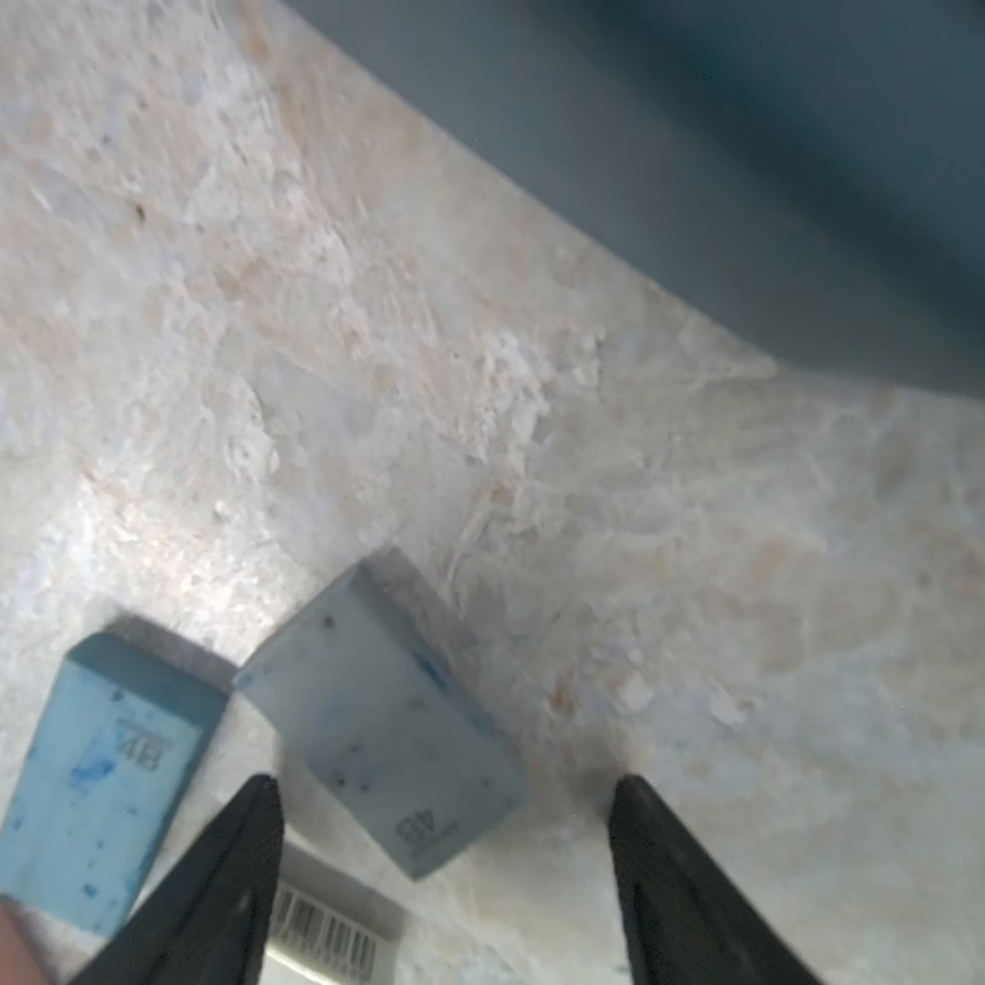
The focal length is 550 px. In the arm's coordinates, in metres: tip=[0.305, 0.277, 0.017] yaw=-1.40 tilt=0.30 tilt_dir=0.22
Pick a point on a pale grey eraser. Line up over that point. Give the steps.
Pale grey eraser: pixel (389, 733)
Spot straight below the gripper: (453, 808)
Error right in the image ≈ -0.010 m
Error up in the image ≈ 0.017 m
Image right, in the arm's axes = (cos(yaw), sin(yaw)) = (cos(-1.40), sin(-1.40)) = (0.170, -0.985)
Image up, in the arm's axes = (-sin(yaw), cos(yaw)) = (0.985, 0.170)
Move = error right · image right + error up · image up = -0.010 · (0.170, -0.985) + 0.017 · (0.985, 0.170) = (0.015, 0.013) m
New position = tip + move = (0.305, 0.277) + (0.015, 0.013) = (0.320, 0.290) m
Distance to move = √(0.015² + 0.013²) = 0.01985 m
Lined up before the move (within 0.02 m)? 0.01985 < 0.02, so yes
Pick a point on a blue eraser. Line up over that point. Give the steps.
Blue eraser: pixel (98, 792)
Spot straight below the gripper: (453, 808)
Error right in the image ≈ -0.058 m
Error up in the image ≈ 0.005 m
Image right, in the arm's axes = (cos(yaw), sin(yaw)) = (cos(-1.40), sin(-1.40)) = (0.170, -0.985)
Image up, in the arm's axes = (-sin(yaw), cos(yaw)) = (0.985, 0.170)
Move = error right · image right + error up · image up = -0.058 · (0.170, -0.985) + 0.005 · (0.985, 0.170) = (-0.005, 0.058) m
New position = tip + move = (0.305, 0.277) + (-0.005, 0.058) = (0.300, 0.335) m
Distance to move = √((-0.005)² + 0.058²) = 0.058 m
Lined up before the move (within 0.02 m)? 0.058 ≥ 0.02, so no
